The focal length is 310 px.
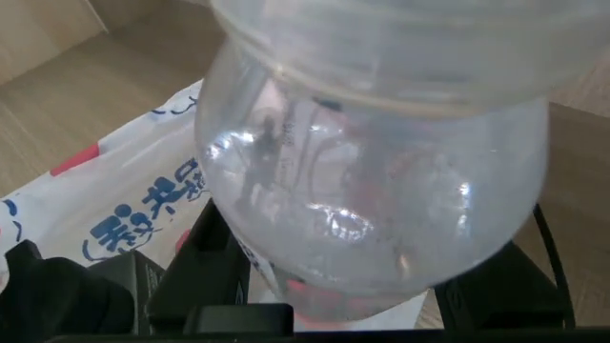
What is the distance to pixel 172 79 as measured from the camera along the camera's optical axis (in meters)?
0.433

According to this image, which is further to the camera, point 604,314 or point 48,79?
point 48,79

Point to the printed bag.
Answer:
(124, 199)

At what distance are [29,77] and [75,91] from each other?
11.6cm

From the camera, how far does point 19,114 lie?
414 millimetres

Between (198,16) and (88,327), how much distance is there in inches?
22.70

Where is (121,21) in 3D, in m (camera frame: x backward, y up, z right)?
(-0.527, 0.255, -0.311)

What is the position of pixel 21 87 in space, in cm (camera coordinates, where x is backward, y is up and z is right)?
(-46.1, 12.4, -42.2)

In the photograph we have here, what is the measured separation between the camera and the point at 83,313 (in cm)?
11.1

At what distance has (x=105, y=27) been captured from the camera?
515mm

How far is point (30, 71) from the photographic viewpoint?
488 millimetres

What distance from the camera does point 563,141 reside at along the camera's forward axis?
0.279 metres

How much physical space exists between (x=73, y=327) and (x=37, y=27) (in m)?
0.550

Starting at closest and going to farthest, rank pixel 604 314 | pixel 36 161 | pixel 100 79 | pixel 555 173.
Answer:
pixel 604 314 → pixel 555 173 → pixel 36 161 → pixel 100 79

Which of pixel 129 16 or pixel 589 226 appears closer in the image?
pixel 589 226

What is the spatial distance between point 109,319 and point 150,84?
0.383 metres

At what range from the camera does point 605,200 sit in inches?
9.61

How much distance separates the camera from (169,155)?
181 mm
